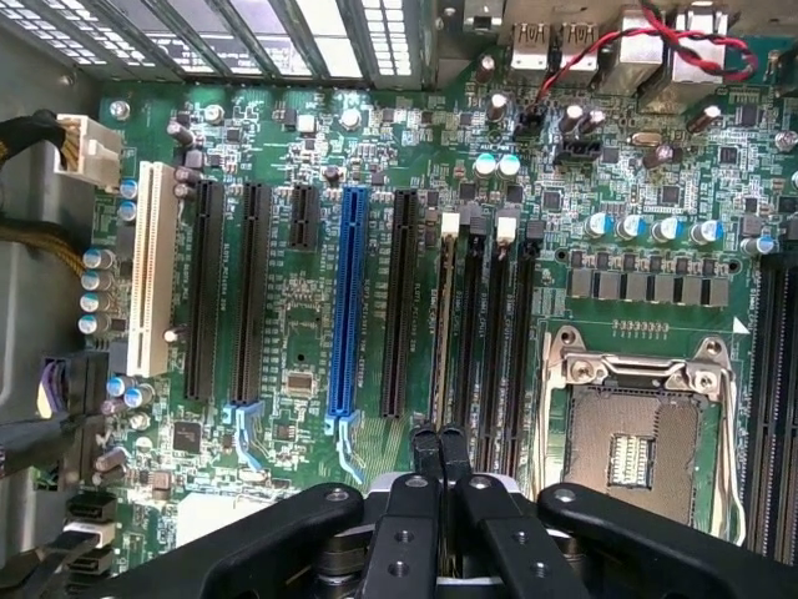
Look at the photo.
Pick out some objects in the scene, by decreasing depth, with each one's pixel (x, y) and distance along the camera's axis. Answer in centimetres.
1. cylindrical capacitor: [115, 457]; 20.4 cm
2. cylindrical capacitor: [97, 323]; 20.3 cm
3. cylindrical capacitor: [94, 258]; 20.1 cm
4. cylindrical capacitor: [91, 302]; 20.1 cm
5. cylindrical capacitor: [91, 280]; 20.1 cm
6. black PCIe slot: [207, 241]; 19.8 cm
7. cylindrical capacitor: [182, 135]; 19.8 cm
8. black PCIe slot: [257, 197]; 19.5 cm
9. black PCIe slot: [403, 256]; 19.4 cm
10. white PCI slot: [157, 207]; 19.2 cm
11. white power connector: [100, 147]; 19.0 cm
12. cylindrical capacitor: [484, 165]; 18.9 cm
13. cylindrical capacitor: [597, 225]; 18.6 cm
14. cylindrical capacitor: [496, 106]; 18.5 cm
15. cylindrical capacitor: [629, 227]; 18.5 cm
16. cylindrical capacitor: [485, 68]; 18.4 cm
17. cylindrical capacitor: [667, 230]; 18.4 cm
18. cylindrical capacitor: [700, 122]; 18.3 cm
19. cylindrical capacitor: [708, 231]; 18.2 cm
20. cylindrical capacitor: [572, 116]; 18.2 cm

